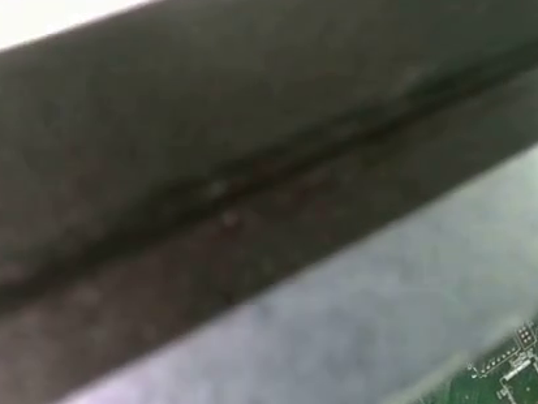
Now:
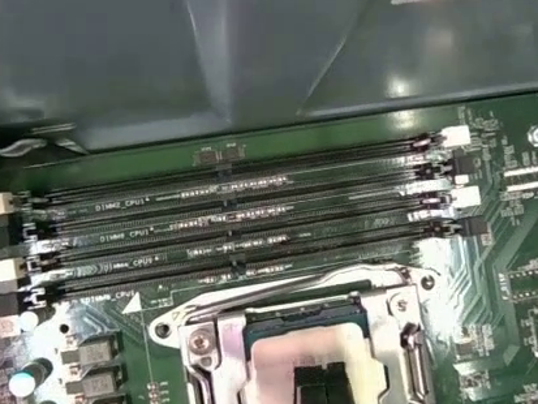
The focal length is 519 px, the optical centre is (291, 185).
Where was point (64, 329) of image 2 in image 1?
out of view
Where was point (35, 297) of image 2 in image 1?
out of view
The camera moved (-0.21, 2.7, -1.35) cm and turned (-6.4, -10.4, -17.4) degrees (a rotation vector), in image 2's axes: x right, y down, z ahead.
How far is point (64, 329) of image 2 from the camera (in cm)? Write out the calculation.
In image 1: out of view, so can't triangulate
Depth ≈ 17.1 cm
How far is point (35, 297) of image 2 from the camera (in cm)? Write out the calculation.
In image 1: out of view, so can't triangulate
Depth ≈ 16.1 cm
